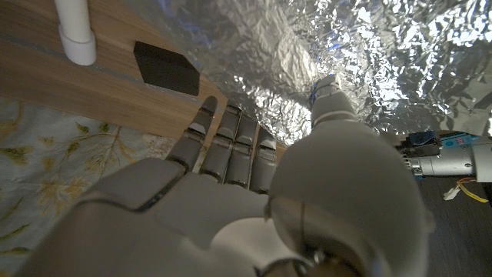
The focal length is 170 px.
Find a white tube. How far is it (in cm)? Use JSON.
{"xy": [75, 31], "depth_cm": 21.1}
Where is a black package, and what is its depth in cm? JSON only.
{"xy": [165, 68], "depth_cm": 26.5}
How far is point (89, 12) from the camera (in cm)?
21.7
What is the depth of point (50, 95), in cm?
39.9
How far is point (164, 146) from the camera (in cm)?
55.8
